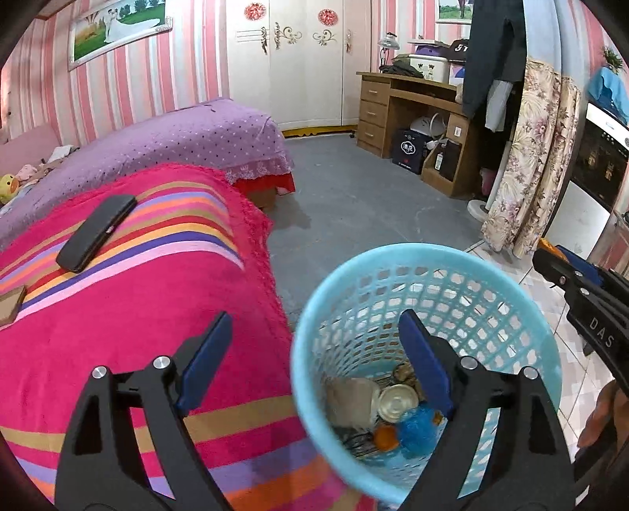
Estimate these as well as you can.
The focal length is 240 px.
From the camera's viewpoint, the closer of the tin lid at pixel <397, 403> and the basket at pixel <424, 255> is the basket.
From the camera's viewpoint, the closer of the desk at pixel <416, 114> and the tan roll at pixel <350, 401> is the tan roll.
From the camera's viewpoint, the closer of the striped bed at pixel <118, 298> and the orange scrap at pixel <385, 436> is the striped bed.
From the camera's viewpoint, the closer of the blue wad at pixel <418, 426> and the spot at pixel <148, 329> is the spot at pixel <148, 329>.
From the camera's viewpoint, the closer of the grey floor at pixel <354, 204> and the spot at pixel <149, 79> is the grey floor at pixel <354, 204>.
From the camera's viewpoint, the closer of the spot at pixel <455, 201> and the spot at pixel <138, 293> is the spot at pixel <138, 293>.
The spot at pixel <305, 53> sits 182.9 cm from the camera.
